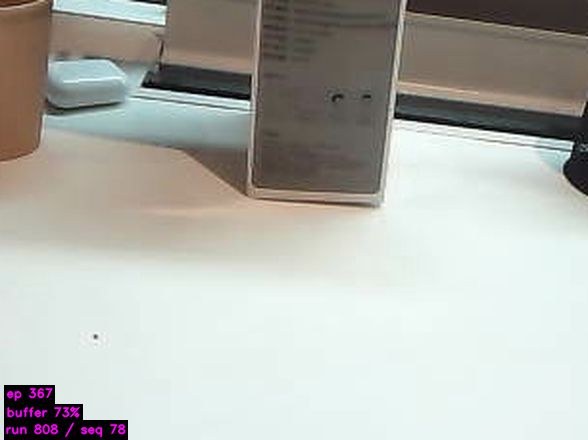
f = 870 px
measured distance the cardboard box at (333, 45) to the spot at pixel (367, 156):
70mm
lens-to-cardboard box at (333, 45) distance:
452mm
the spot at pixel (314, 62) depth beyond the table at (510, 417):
94mm
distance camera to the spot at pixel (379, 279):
443mm
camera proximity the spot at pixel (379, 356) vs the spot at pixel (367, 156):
the spot at pixel (379, 356)
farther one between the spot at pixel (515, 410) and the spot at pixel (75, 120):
the spot at pixel (75, 120)
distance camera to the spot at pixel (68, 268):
425mm
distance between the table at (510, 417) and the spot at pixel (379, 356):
62mm
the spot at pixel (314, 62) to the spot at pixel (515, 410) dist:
204mm
